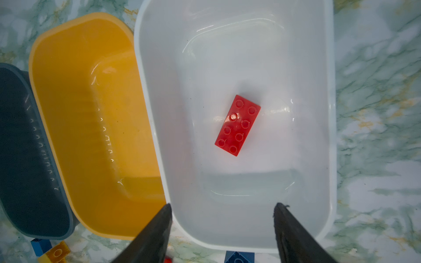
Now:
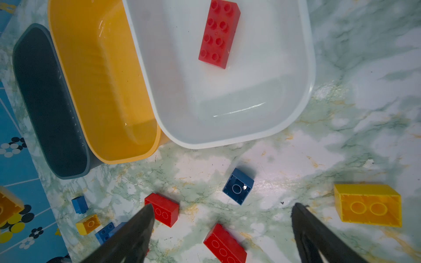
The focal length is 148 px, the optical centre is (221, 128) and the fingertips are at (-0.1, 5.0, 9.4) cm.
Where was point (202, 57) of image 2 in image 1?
[220, 146]
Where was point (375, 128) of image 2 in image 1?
[362, 226]
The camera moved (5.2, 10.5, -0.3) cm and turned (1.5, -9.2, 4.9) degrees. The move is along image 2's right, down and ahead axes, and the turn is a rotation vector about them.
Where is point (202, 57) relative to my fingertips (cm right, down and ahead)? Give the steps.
Same point in image 1: (220, 146)
Lens distortion: small
With the camera's turn undone = (220, 146) rotated by (-1.5, 9.2, -4.9) degrees = (246, 149)
Parallax in y = 149 - 57 = 92 px
Pixels from centre = 149 - 128 = 21 px
Depth = (focal length * move down - pixels from centre * move ahead) / parallax = (148 * 10.5 - 21 * (-0.3)) / 92 = (1554 - (-6.3)) / 92 = 1560.3 / 92 = 17.0 cm
Right of the camera ≈ -2.1 cm
Down from the camera ≈ -7.6 cm
Offset = (right, down, depth) - fingertips = (-2.1, -7.6, 17.0) - (-0.1, 5.0, 9.4) = (-2.0, -12.6, 7.6) cm
If I closed now, would that point be between the fingertips? no
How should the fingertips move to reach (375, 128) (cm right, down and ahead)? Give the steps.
Same point in image 1: (362, 226)
Lens distortion: small
With the camera's turn undone = (362, 226) rotated by (-1.5, 9.2, -4.9) degrees = (431, 236)
Parallax in y = 236 - 128 = 108 px
Pixels from centre = 236 - 128 = 108 px
Depth = (focal length * move down - pixels from centre * move ahead) / parallax = (148 * 10.5 - 108 * (-0.3)) / 108 = (1554 - (-32.4)) / 108 = 1586.4 / 108 = 14.7 cm
Right of the camera = (x - centre x) * depth / focal length = (375 - 221) * 14.7 / 148 = 15.3 cm
Down from the camera = (y - centre y) * depth / focal length = (128 - 128) * 14.7 / 148 = 0.0 cm
Offset = (right, down, depth) - fingertips = (15.3, 0.0, 14.7) - (-0.1, 5.0, 9.4) = (15.4, -5.0, 5.3) cm
If I closed now, would that point be between the fingertips? no
